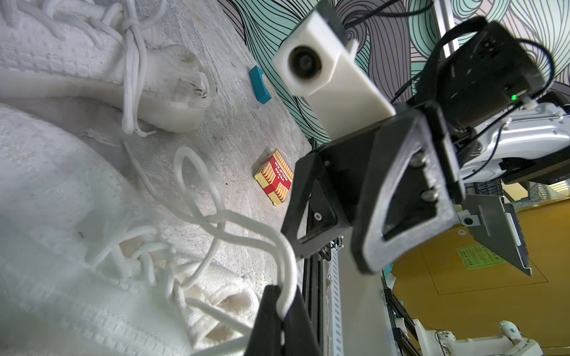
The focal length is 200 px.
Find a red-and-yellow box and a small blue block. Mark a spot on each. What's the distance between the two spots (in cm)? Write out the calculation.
Red-and-yellow box: at (274, 176), depth ≈ 35.3 cm
Small blue block: at (256, 73), depth ≈ 46.2 cm
Gap in the image plane ≈ 23.0 cm
Depth gap = 46.2 - 35.3 = 10.9 cm
Straight-line distance = sqrt(gap in the image plane^2 + depth gap^2) = sqrt(23.0^2 + 10.9^2) = 25.5 cm
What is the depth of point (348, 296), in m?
0.465
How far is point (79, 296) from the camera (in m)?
0.108
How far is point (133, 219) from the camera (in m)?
0.129
